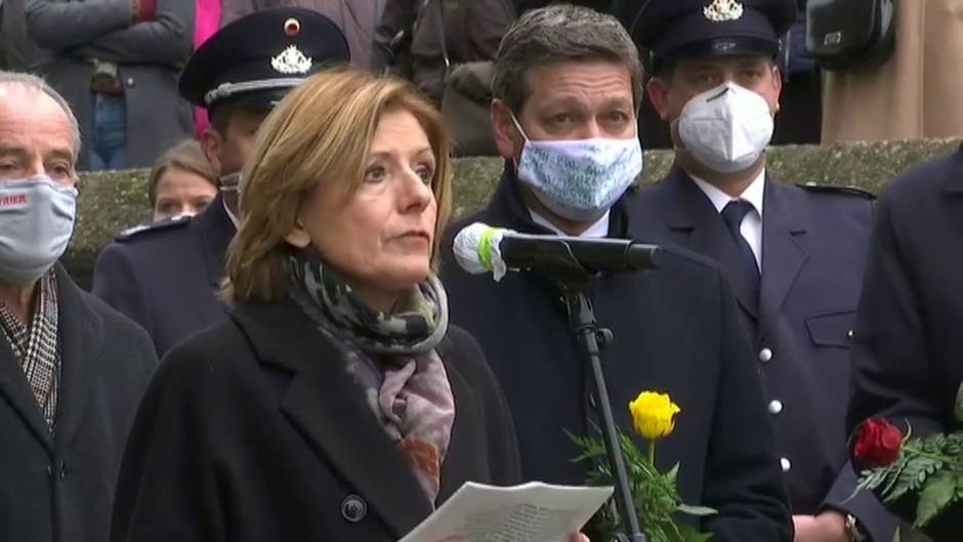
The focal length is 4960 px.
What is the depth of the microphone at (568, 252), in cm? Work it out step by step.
Edges: (452, 242), (656, 264)
Real size across the view ≈ 34.8 cm
Size in pixels = √((656 - 452)² + (264 - 242)²) = 205 px
Distance = focal length · real size / size in pixels = 4960 · 34.8 / 205 = 842.0 cm
